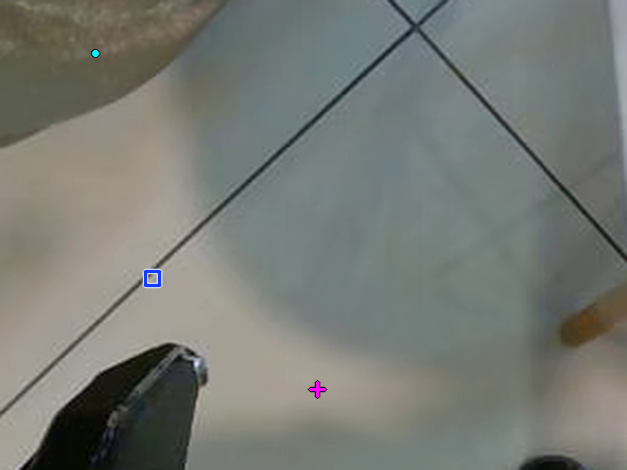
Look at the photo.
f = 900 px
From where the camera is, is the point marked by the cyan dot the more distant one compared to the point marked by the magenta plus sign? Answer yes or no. No
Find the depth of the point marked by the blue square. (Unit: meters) 0.713 m
